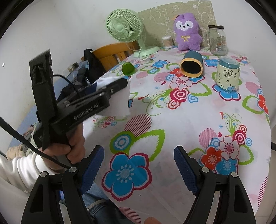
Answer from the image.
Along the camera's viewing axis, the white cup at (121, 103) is 201mm out.
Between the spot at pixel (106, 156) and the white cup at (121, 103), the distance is 110mm.
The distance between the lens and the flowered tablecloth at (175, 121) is 203mm.
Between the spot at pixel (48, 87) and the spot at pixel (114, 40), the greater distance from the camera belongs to the spot at pixel (114, 40).
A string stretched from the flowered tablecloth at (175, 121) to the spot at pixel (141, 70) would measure 305mm.
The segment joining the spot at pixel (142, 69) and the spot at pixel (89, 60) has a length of 803mm.
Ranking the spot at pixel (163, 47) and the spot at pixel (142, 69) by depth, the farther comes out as the spot at pixel (163, 47).
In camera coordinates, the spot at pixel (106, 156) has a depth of 202mm.
